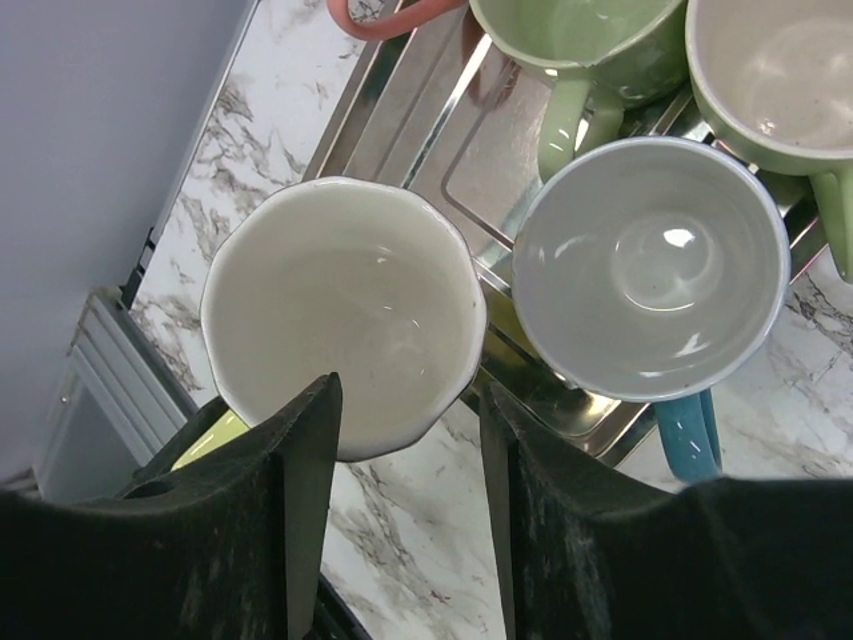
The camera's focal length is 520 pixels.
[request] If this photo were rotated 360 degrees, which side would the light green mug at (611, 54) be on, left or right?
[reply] right
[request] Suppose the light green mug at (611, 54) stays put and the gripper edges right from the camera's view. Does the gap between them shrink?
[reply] yes
